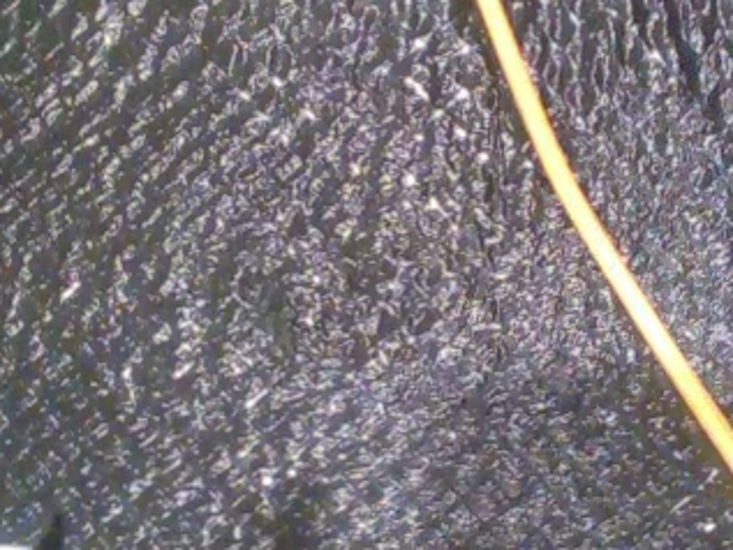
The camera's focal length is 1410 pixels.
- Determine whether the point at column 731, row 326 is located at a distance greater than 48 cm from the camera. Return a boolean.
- False
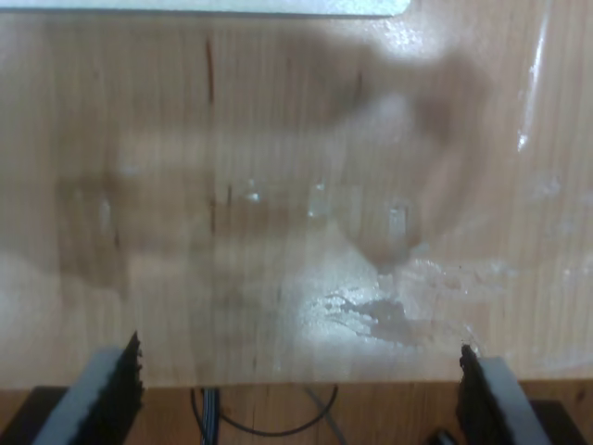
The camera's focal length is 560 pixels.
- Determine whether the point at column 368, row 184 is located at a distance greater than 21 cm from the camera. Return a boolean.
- False
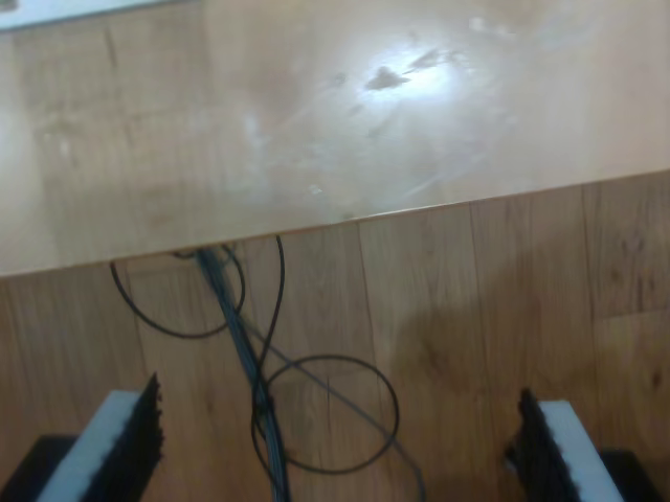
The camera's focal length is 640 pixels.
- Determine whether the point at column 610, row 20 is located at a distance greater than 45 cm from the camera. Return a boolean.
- False
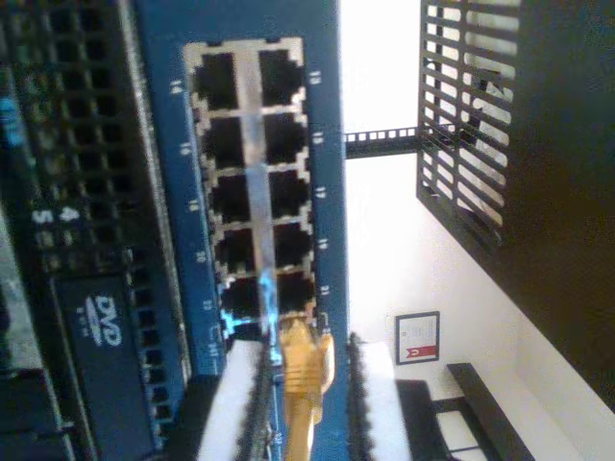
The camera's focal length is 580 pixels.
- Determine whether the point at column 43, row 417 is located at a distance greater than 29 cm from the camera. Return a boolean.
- False
